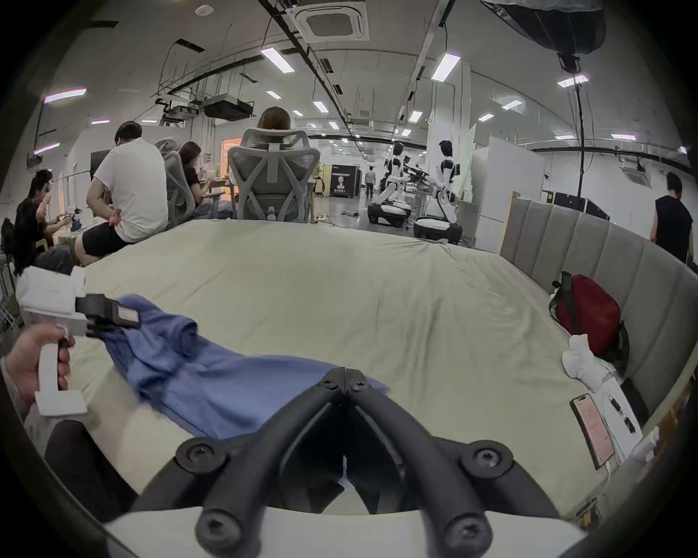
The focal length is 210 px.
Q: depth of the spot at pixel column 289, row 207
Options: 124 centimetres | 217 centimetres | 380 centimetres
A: 124 centimetres
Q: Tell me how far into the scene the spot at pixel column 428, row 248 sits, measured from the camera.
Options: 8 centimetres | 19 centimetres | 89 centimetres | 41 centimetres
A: 89 centimetres
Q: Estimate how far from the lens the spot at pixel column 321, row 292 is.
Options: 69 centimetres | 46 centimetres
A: 46 centimetres
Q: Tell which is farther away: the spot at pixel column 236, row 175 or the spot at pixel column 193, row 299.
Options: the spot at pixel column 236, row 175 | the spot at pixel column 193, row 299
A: the spot at pixel column 236, row 175
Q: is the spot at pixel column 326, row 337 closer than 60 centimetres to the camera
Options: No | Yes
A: Yes
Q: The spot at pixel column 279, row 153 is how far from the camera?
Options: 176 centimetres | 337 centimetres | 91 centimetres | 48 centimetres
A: 91 centimetres
